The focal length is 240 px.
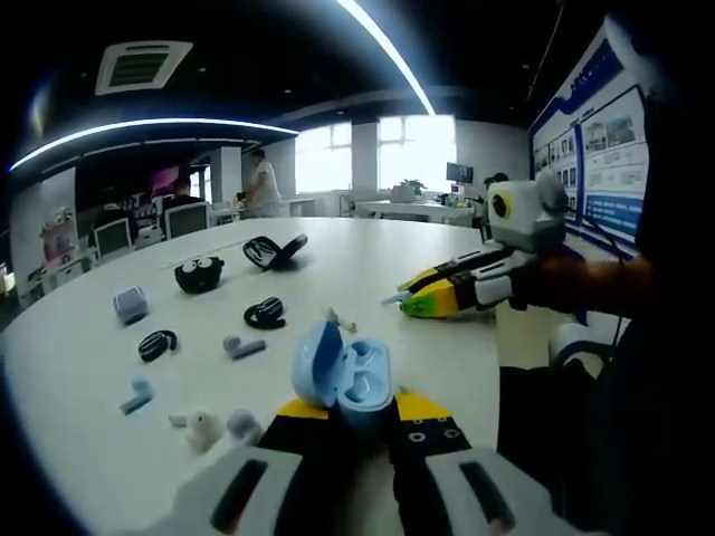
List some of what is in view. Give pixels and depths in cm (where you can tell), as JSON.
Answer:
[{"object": "light blue earbud case", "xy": [340, 374], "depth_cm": 9.4}, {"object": "grey earbud", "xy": [245, 350], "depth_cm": 15.5}, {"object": "grey case", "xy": [130, 305]}]

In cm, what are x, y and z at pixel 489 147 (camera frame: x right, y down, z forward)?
(242.6, -255.3, 350.4)

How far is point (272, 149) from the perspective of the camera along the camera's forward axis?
17.188 feet

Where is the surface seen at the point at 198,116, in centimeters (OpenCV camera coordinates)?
(-284.4, -284.8, 255.4)

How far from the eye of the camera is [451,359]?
154 mm

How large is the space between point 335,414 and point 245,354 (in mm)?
106

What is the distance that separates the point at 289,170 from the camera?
522.2 cm

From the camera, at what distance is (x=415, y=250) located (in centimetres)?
43.3

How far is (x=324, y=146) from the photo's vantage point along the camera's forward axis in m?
4.722

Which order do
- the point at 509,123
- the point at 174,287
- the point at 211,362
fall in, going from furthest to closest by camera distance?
the point at 509,123
the point at 174,287
the point at 211,362

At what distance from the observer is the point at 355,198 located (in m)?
4.700

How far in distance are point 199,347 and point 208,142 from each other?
6242 mm

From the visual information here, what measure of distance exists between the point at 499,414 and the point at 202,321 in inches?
10.29

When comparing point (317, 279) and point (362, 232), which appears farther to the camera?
point (362, 232)

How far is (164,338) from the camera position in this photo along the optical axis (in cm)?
15.0

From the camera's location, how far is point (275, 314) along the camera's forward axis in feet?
0.675

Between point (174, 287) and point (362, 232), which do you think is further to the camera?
point (362, 232)

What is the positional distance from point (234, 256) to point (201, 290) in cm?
18.1
